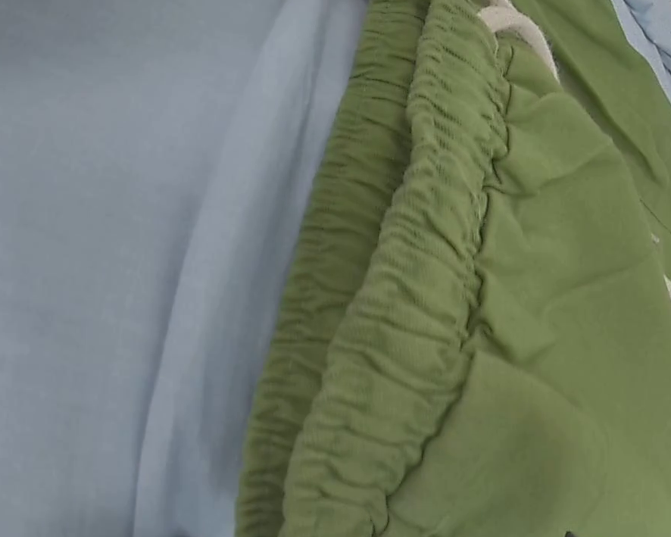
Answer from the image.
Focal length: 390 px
The point at (289, 328) from the point at (562, 492), distance (millimeters)? Answer: Roughly 87 millimeters
Depth of the point at (78, 304) from the viewer (millimeters)? Answer: Roughly 69 millimeters
Depth reading at the point at (254, 419) (millimeters)? Answer: Roughly 79 millimeters
